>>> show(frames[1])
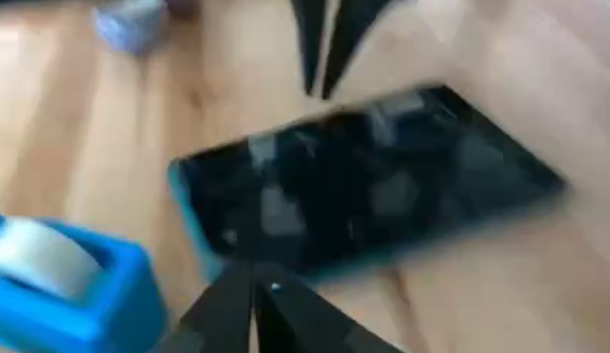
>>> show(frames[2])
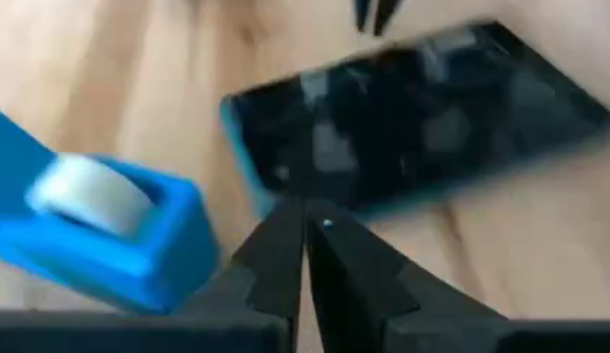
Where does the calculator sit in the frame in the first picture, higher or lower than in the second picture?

lower

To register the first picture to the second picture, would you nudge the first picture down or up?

up

